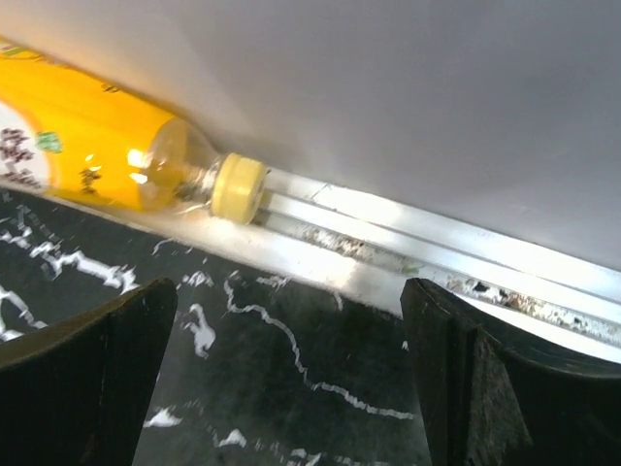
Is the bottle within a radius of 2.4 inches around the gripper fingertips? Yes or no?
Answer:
No
